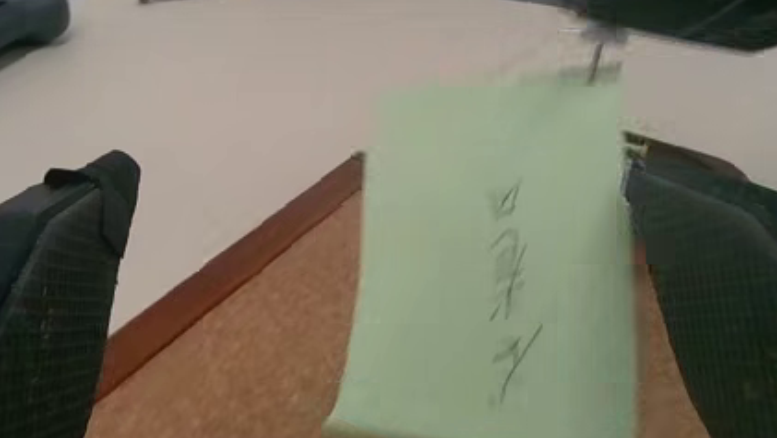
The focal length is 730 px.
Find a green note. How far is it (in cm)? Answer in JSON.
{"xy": [491, 339], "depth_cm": 11.6}
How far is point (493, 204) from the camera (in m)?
0.127
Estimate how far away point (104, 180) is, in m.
0.092
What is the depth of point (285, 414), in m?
0.212
